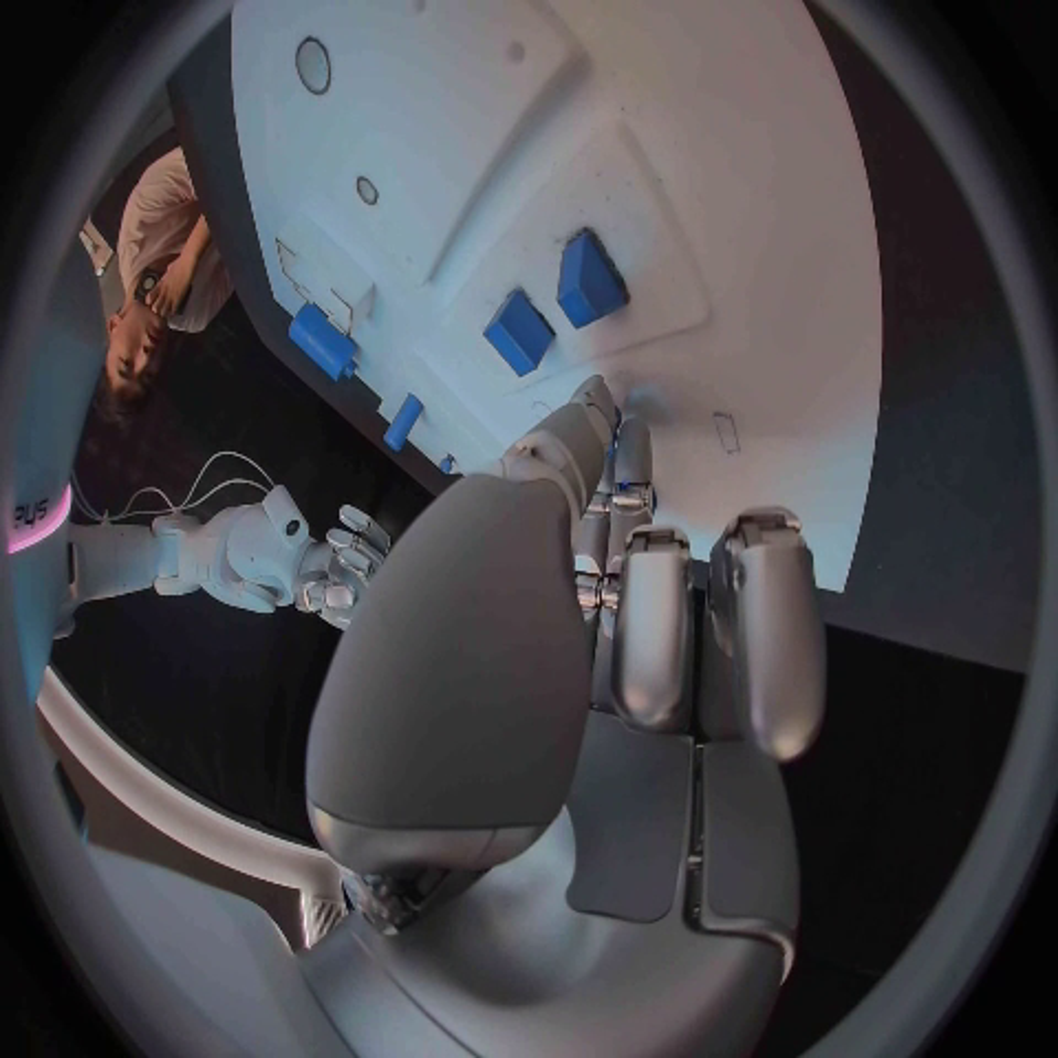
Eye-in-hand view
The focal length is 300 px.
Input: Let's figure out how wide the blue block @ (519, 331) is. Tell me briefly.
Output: About 19 mm across.
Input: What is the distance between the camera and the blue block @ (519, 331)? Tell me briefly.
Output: Roughly 97 mm.
